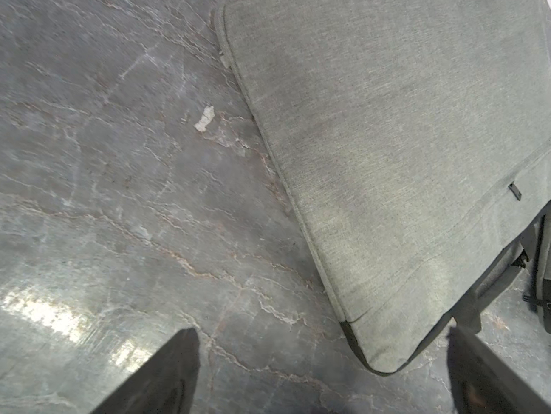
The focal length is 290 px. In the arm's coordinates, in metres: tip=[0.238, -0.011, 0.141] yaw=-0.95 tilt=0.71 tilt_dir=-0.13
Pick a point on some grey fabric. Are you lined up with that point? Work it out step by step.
Grey fabric: at (391, 67)
Where the gripper would land if lowered vertically: (226, 263)
Error right in the picture ≈ 0.116 m
Error up in the picture ≈ 0.140 m
Picture right, in the arm's axes = (cos(yaw), sin(yaw)) = (cos(-0.95), sin(-0.95)) = (0.582, -0.813)
Picture up, in the arm's axes = (-sin(yaw), cos(yaw)) = (0.813, 0.582)
Move = error right × picture right + error up × picture up = 0.116 × (0.582, -0.813) + 0.140 × (0.813, 0.582) = (0.181, -0.013) m
Goal = tip + move = (0.238, -0.011) + (0.181, -0.013) = (0.419, -0.024) m
Distance to move = √(0.181² + (-0.013)²) = 0.181 m
Lined up (within 0.02 m)? 0.181 ≥ 0.02, so no
